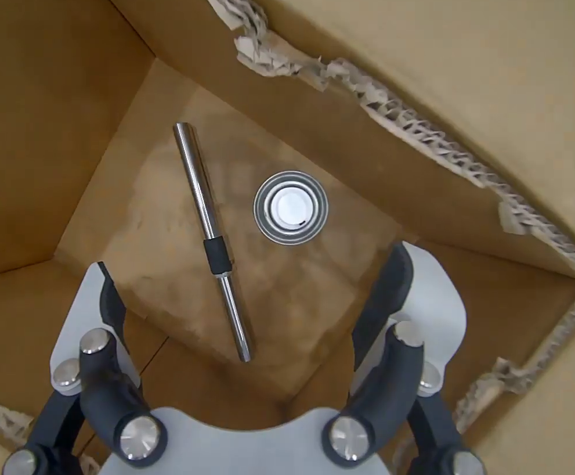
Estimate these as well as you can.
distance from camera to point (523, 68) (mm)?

Around 102 millimetres

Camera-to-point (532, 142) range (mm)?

Around 108 millimetres

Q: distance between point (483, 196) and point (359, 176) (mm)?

Around 97 millimetres

